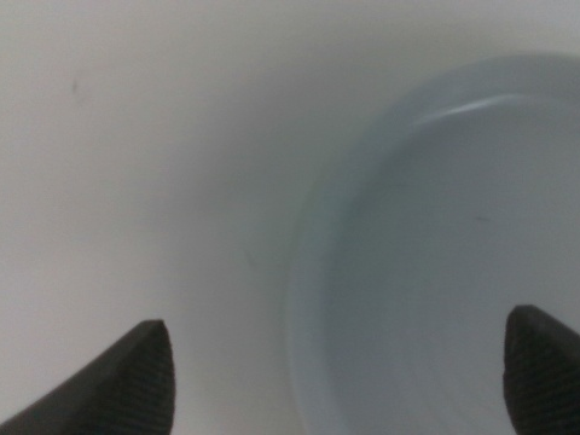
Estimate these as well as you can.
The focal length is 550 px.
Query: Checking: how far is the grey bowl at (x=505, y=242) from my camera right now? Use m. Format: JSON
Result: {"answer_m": 0.202}
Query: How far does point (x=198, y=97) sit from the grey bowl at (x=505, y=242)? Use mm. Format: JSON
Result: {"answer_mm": 126}
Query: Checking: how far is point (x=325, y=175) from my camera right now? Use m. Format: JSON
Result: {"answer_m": 0.201}
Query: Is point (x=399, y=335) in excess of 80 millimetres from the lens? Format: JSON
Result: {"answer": true}
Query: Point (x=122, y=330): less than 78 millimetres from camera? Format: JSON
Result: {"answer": false}
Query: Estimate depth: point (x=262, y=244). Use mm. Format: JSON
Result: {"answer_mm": 193}
